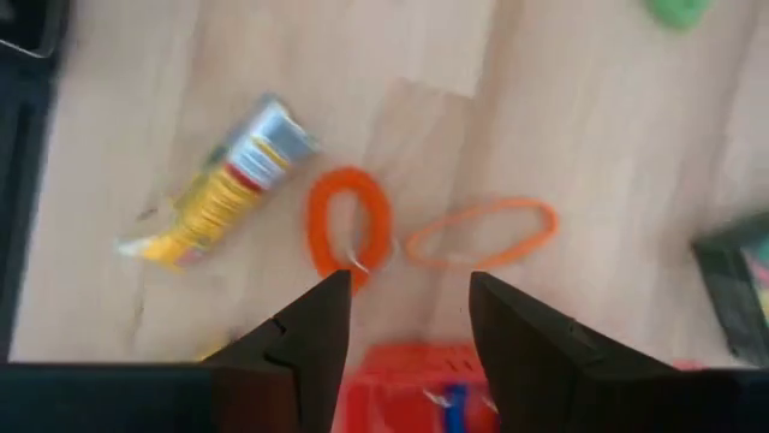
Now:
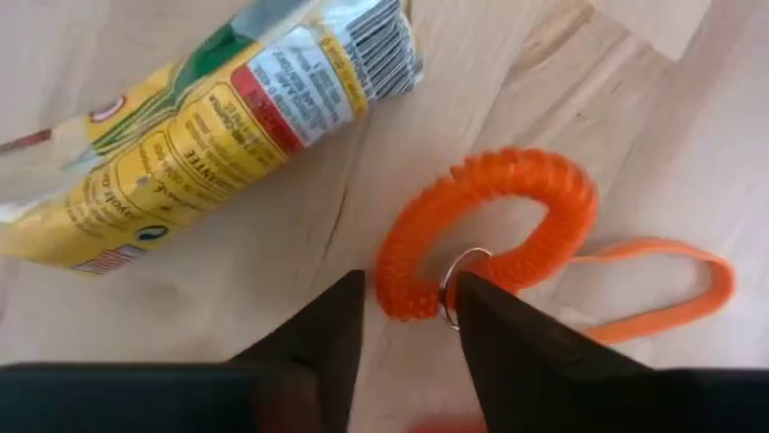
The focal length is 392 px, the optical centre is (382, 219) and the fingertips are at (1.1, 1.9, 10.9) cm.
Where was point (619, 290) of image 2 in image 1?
[483, 236]
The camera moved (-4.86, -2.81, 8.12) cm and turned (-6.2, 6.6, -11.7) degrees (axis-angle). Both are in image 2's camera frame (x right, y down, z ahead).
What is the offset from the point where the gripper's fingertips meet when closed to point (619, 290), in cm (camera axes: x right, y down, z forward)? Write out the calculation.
Same point in image 1: (483, 236)
Lens distortion: small
Corrected for the turn = (483, 236) rotated by (6.2, -6.6, 11.7) degrees = (435, 209)
Shift in x = 435 − 619 = -184 px
Pixels from centre = 435 − 382 = 53 px
Depth = (focal length × move right − pixels from centre × move ahead) ÷ shift = (392 × (-4.86) − 53 × 8.12) ÷ (-184) = (-1905.12 − 430.36) ÷ (-184) = -2335.48 ÷ (-184) = 12.7 cm
Right of the camera = (x − centre x) × depth ÷ focal length = (619 − 382) × 12.7 ÷ 392 = 7.7 cm
Down from the camera = (y − centre y) × depth ÷ focal length = (290 − 219) × 12.7 ÷ 392 = 2.3 cm
From the fingertips = (right, down, depth) − fingertips = (7.7, 2.3, 12.7) − (1.1, 1.9, 10.9) = (6.6, 0.4, 1.8) cm
Between the fingers? no
